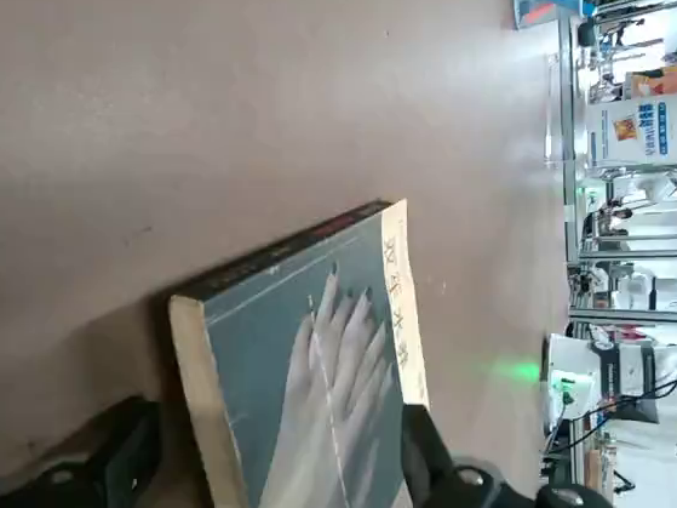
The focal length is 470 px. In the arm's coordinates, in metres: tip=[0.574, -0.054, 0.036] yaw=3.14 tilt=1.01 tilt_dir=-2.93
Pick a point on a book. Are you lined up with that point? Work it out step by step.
Book: pixel (307, 378)
Where the gripper would land, going straight down: (266, 411)
Offset right in the image ≈ 0.030 m
Offset up in the image ≈ 0.006 m
Image right, in the arm's axes = (cos(yaw), sin(yaw)) = (cos(3.14), sin(3.14)) = (-1.000, 0.002)
Image up, in the arm's axes = (-sin(yaw), cos(yaw)) = (-0.002, -1.000)
Move = offset right × image right + offset up × image up = 0.030 × (-1.000, 0.002) + 0.006 × (-0.002, -1.000) = (-0.030, -0.006) m
Goal = tip + move = (0.574, -0.054) + (-0.030, -0.006) = (0.544, -0.060) m
Distance to move = √((-0.030)² + (-0.006)²) = 0.031 m
Lined up (within 0.02 m)? 0.031 ≥ 0.02, so no
